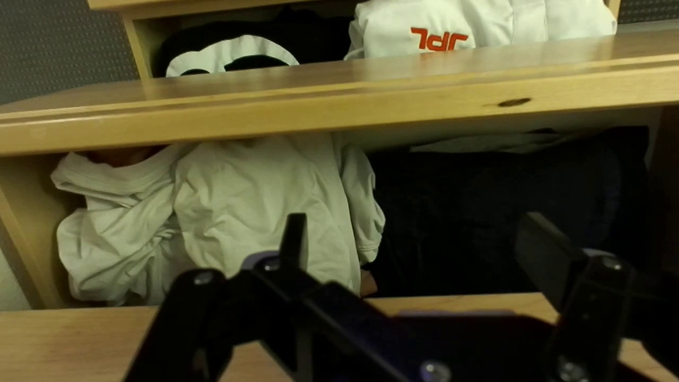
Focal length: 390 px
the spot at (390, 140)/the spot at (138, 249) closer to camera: spot at (138, 249)
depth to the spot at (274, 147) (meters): 0.301
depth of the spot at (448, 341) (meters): 0.086
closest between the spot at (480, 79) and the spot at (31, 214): spot at (480, 79)
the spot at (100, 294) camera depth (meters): 0.328
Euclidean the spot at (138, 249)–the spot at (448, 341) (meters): 0.295
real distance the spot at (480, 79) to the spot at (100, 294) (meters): 0.337
